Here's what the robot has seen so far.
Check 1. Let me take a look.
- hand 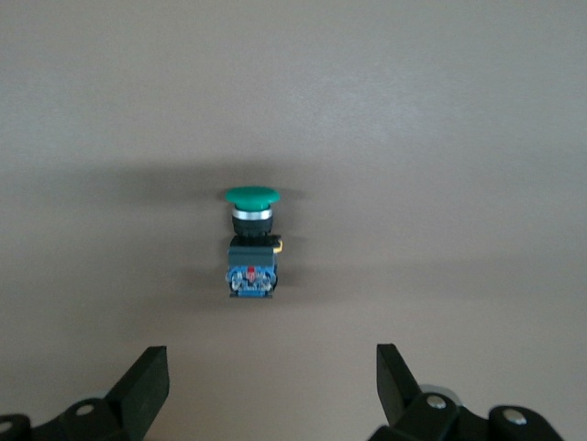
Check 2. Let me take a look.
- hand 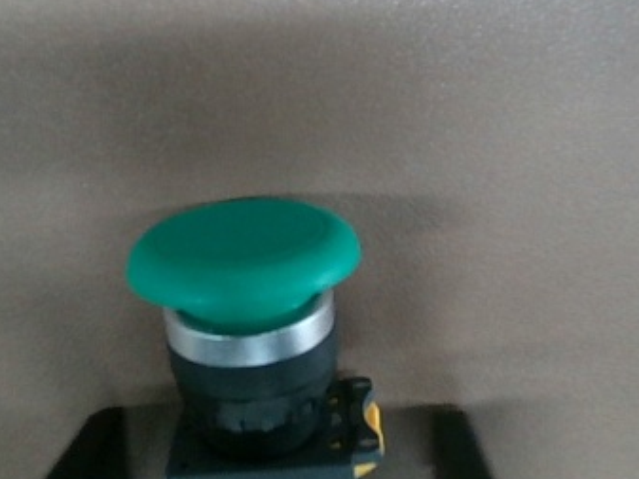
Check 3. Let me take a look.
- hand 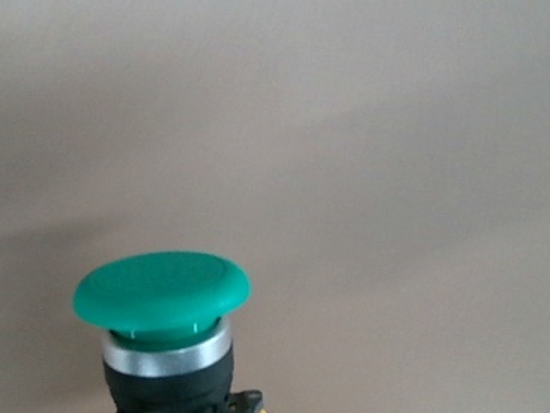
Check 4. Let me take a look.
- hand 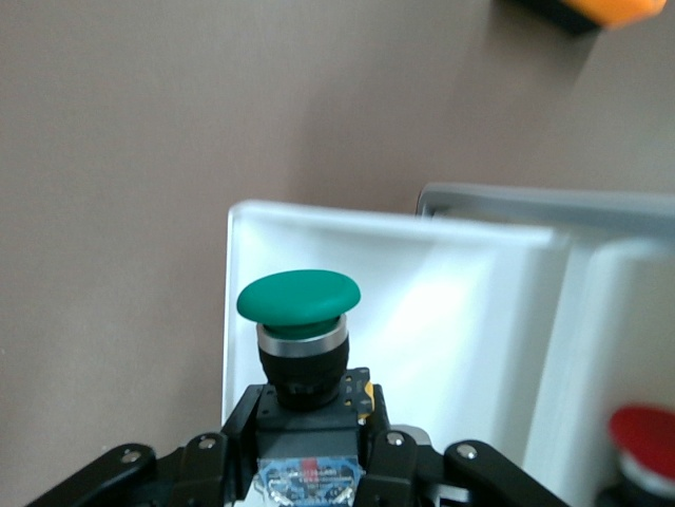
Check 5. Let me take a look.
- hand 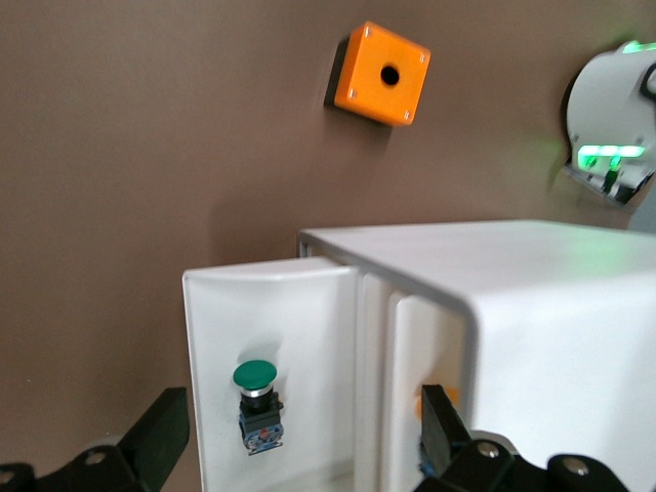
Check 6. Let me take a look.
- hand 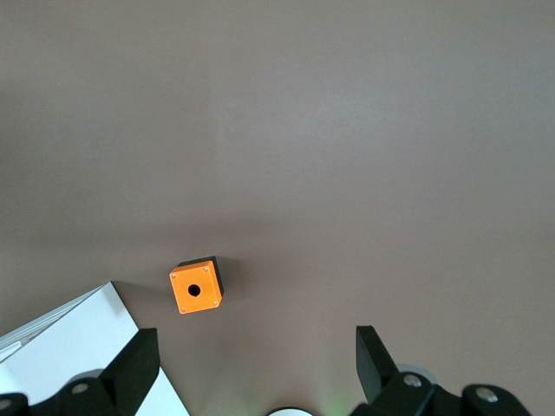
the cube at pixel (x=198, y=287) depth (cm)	60.0
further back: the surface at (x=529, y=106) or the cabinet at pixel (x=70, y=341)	surface at (x=529, y=106)
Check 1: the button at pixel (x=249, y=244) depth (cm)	25.8
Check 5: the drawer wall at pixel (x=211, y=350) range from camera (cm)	33.5
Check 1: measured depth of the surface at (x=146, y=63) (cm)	25.2
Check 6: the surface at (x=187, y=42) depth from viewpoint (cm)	57.9
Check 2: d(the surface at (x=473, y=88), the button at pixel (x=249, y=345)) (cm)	6.2
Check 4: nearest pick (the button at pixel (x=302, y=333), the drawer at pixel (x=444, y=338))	button
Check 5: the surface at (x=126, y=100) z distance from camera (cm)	36.1
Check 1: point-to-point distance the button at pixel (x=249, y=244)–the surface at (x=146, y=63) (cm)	14.9
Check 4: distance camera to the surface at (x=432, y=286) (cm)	25.0
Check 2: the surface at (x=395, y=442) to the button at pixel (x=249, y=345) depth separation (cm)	3.6
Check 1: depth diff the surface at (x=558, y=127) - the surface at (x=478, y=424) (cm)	16.4
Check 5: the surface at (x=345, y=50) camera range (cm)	42.8
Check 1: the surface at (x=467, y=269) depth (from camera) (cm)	29.1
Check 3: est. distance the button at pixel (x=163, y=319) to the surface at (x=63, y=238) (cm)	12.2
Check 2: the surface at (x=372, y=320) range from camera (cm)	15.0
